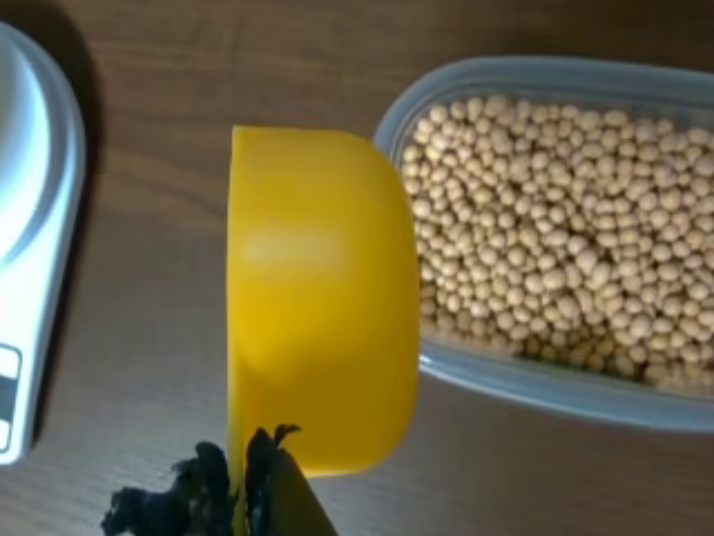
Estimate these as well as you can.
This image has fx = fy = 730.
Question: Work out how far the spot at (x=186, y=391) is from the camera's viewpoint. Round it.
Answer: Its depth is about 0.35m.

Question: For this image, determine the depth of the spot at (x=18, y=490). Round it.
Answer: About 0.35m.

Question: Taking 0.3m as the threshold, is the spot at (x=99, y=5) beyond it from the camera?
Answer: yes

